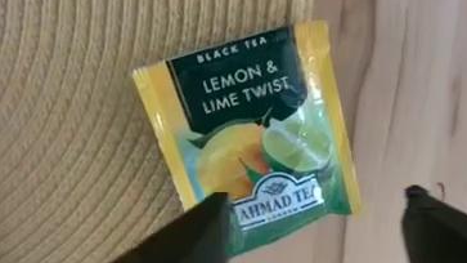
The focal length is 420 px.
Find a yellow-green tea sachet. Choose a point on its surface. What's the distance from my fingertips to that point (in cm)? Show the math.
Where the fingertips would meet: at (325, 213), depth ≈ 10.9 cm
Yellow-green tea sachet: at (242, 105), depth ≈ 13.9 cm
Ahead = object depth - fingertip depth = 13.9 - 10.9 = 3.0 cm
Right of the fingertips ≈ -2.4 cm
Down from the fingertips ≈ -3.1 cm
Total distance = √(ahead² + right² + down²) = √(3.0² + (-2.4)² + (-3.1)²) = 4.9 cm
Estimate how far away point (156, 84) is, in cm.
13.5
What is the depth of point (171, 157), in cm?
14.0
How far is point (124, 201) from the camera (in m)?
0.15
